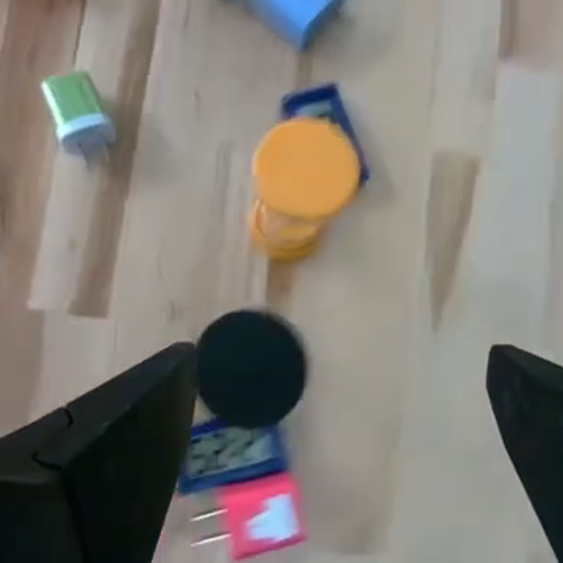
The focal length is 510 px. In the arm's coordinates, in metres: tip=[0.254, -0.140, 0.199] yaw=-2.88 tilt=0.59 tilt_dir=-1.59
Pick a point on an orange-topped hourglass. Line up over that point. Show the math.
Orange-topped hourglass: at (304, 169)
Going straight down, the gripper lands at: (279, 385)
Error right in the image ≈ 0.009 m
Error up in the image ≈ 0.087 m
Image right, in the arm's axes = (cos(yaw), sin(yaw)) = (cos(-2.88), sin(-2.88)) = (-0.966, -0.259)
Image up, in the arm's axes = (-sin(yaw), cos(yaw)) = (0.259, -0.966)
Move = error right × image right + error up × image up = 0.009 × (-0.966, -0.259) + 0.087 × (0.259, -0.966) = (0.014, -0.086) m
Target = tip + move = (0.254, -0.140) + (0.014, -0.086) = (0.268, -0.226) m
Distance to move = √(0.014² + (-0.086)²) = 0.087 m
Lined up already (within 0.02 m)? 0.087 ≥ 0.02, so no
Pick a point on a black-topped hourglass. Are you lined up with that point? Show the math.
Black-topped hourglass: at (252, 363)
Going straight down, the gripper lands at: (279, 385)
Error right in the image ≈ -0.010 m
Error up in the image ≈ 0.008 m
Image right, in the arm's axes = (cos(yaw), sin(yaw)) = (cos(-2.88), sin(-2.88)) = (-0.966, -0.259)
Image up, in the arm's axes = (-sin(yaw), cos(yaw)) = (0.259, -0.966)
Move = error right × image right + error up × image up = -0.010 × (-0.966, -0.259) + 0.008 × (0.259, -0.966) = (0.012, -0.005) m
Target = tip + move = (0.254, -0.140) + (0.012, -0.005) = (0.266, -0.145) m
Distance to move = √(0.012² + (-0.005)²) = 0.013 m
Lined up (within 0.02 m)? 0.013 < 0.02, so yes
